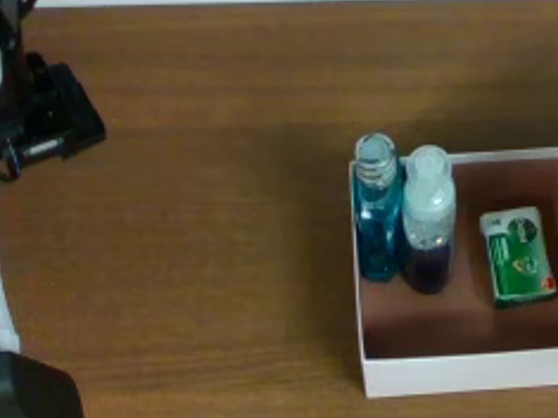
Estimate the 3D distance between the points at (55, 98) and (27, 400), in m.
0.288
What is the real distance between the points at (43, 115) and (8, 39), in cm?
10.5
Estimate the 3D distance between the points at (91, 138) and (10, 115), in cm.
8.0
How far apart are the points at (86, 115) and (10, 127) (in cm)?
7.6
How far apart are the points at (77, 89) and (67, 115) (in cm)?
3.9
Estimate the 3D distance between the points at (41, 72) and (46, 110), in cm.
3.0
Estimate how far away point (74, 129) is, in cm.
74.5
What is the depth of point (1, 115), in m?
0.687
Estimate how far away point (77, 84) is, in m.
0.778
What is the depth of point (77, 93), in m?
0.776
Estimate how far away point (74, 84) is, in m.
0.778
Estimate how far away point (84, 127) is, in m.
0.769
